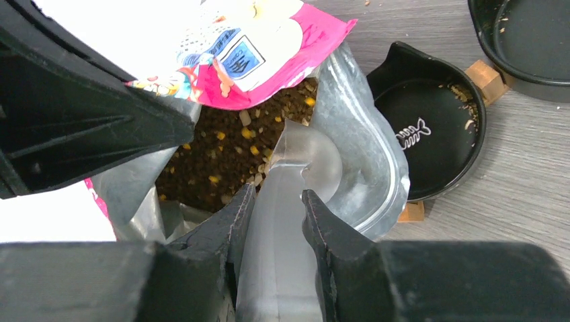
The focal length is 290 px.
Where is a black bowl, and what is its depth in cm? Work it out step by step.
Location: (430, 144)
Opposite edges: (410, 45), (458, 183)
Size in pixels = √((458 − 410)² + (183 − 45)²) = 146 px
Physical size ≈ 11.6 cm
Depth = focal length × physical size / size in pixels = 290 × 11.6 / 146 = 23.0 cm
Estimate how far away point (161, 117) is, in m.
0.144
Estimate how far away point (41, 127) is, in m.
0.118
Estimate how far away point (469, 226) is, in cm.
24.8
